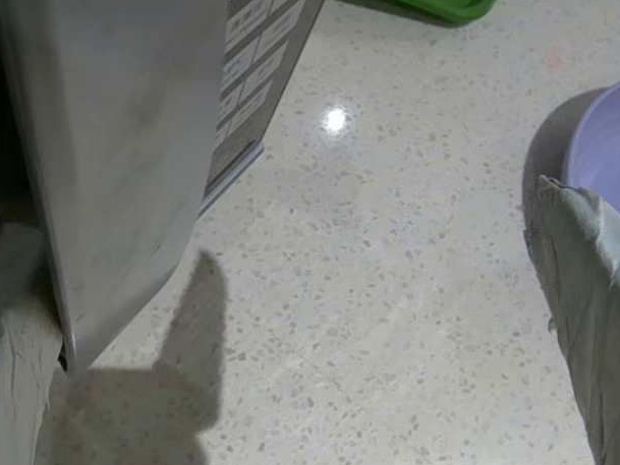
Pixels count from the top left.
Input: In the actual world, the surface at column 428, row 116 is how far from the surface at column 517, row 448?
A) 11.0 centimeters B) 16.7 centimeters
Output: B
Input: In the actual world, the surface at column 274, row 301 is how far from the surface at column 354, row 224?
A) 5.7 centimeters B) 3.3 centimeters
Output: A
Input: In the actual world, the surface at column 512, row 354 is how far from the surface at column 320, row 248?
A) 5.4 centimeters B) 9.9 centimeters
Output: B
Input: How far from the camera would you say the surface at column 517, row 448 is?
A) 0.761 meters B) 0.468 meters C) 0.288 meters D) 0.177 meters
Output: C
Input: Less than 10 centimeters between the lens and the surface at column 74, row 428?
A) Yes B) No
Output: B
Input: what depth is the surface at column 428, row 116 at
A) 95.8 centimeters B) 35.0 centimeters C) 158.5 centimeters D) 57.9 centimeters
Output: B
